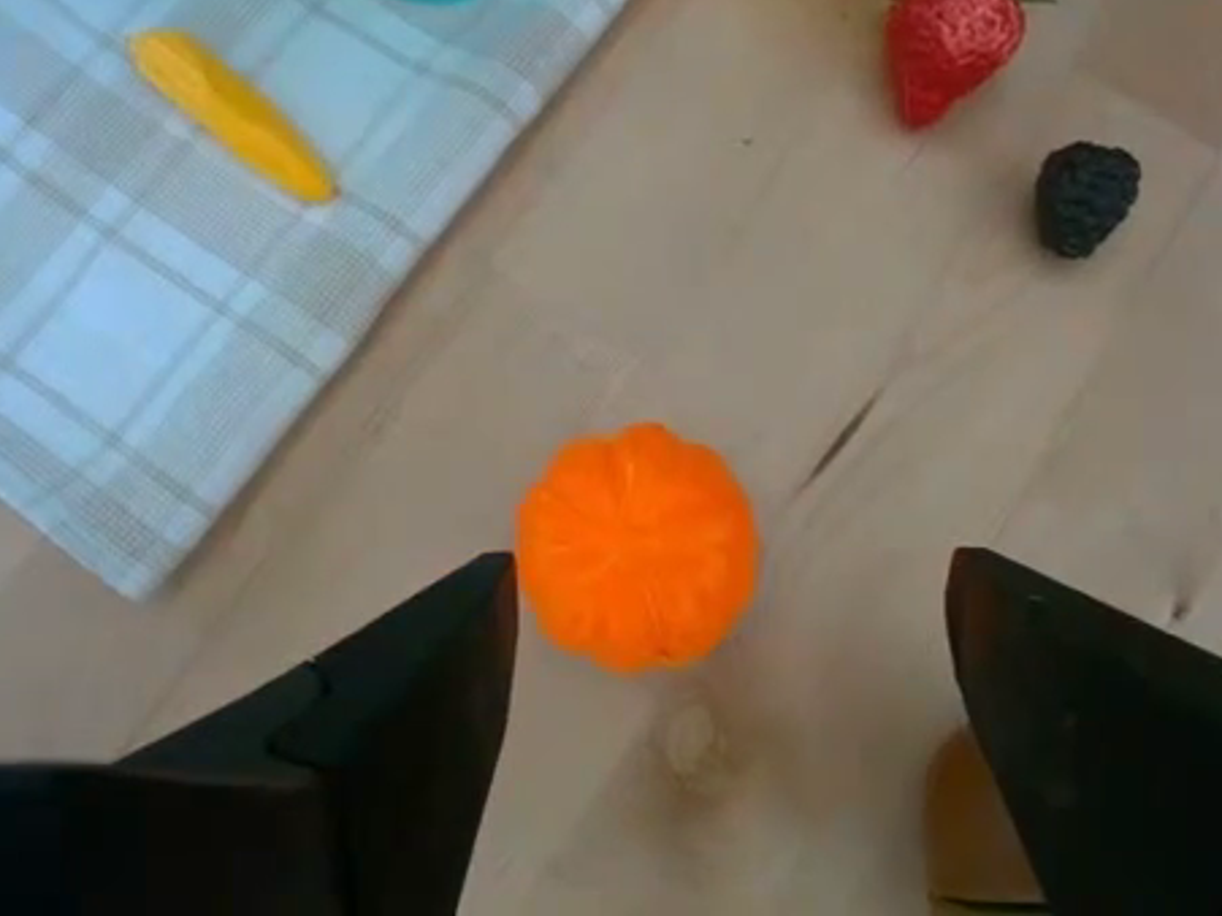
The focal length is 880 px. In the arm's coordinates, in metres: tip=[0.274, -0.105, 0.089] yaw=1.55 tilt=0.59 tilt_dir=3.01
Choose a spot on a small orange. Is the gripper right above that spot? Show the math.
Small orange: pixel (635, 546)
Spot straight below the gripper: (663, 610)
Gap right in the image ≈ -0.005 m
Gap up in the image ≈ 0.012 m
Image right, in the arm's axes = (cos(yaw), sin(yaw)) = (cos(1.55), sin(1.55)) = (0.021, 1.000)
Image up, in the arm's axes = (-sin(yaw), cos(yaw)) = (-1.000, 0.021)
Move = gap right × image right + gap up × image up = -0.005 × (0.021, 1.000) + 0.012 × (-1.000, 0.021) = (-0.012, -0.005) m
New position = tip + move = (0.274, -0.105) + (-0.012, -0.005) = (0.262, -0.110) m
Length of the move = √((-0.012)² + (-0.005)²) = 0.013 m
Lined up (within 0.02 m)? 0.013 < 0.02, so yes
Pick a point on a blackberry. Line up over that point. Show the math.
Blackberry: pixel (1085, 196)
Spot straight below the gripper: (663, 610)
Gap right in the image ≈ 0.103 m
Gap up in the image ≈ 0.097 m
Image right, in the arm's axes = (cos(yaw), sin(yaw)) = (cos(1.55), sin(1.55)) = (0.021, 1.000)
Image up, in the arm's axes = (-sin(yaw), cos(yaw)) = (-1.000, 0.021)
Move = gap right × image right + gap up × image up = 0.103 × (0.021, 1.000) + 0.097 × (-1.000, 0.021) = (-0.095, 0.105) m
New position = tip + move = (0.274, -0.105) + (-0.095, 0.105) = (0.179, 0.000) m
Length of the move = √((-0.095)² + 0.105²) = 0.142 m
Lined up already (within 0.02 m)? 0.142 ≥ 0.02, so no
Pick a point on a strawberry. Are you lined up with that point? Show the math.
Strawberry: pixel (949, 36)
Spot straight below the gripper: (663, 610)
Gap right in the image ≈ 0.071 m
Gap up in the image ≈ 0.135 m
Image right, in the arm's axes = (cos(yaw), sin(yaw)) = (cos(1.55), sin(1.55)) = (0.021, 1.000)
Image up, in the arm's axes = (-sin(yaw), cos(yaw)) = (-1.000, 0.021)
Move = gap right × image right + gap up × image up = 0.071 × (0.021, 1.000) + 0.135 × (-1.000, 0.021) = (-0.134, 0.074) m
New position = tip + move = (0.274, -0.105) + (-0.134, 0.074) = (0.140, -0.031) m
Length of the move = √((-0.134)² + 0.074²) = 0.153 m
Lined up (within 0.02 m)? 0.153 ≥ 0.02, so no
